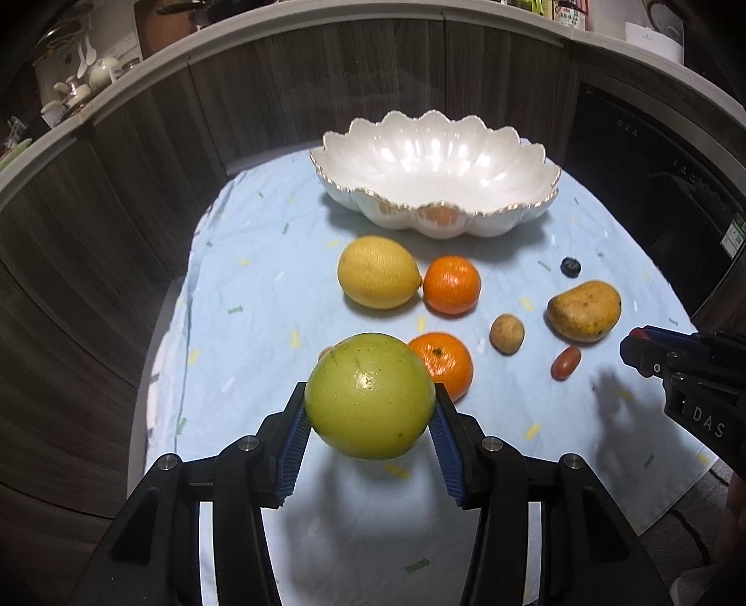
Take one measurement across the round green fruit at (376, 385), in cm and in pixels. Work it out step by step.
True size: about 4.3 cm
Endpoints: (339, 452), (402, 341)
Apparent size = sqrt((402 - 339)^2 + (452 - 341)^2) = 128 px
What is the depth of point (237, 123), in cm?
52.1
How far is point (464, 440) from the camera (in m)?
0.075
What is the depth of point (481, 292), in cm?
22.9
